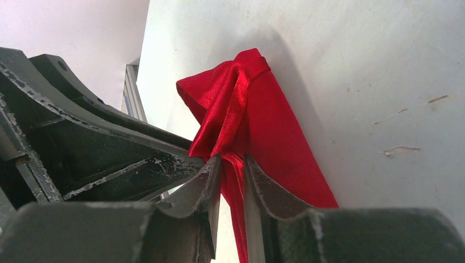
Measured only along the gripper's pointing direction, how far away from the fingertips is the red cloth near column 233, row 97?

About 0.016 meters.

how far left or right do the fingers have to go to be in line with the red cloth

Right: 0.001 meters.

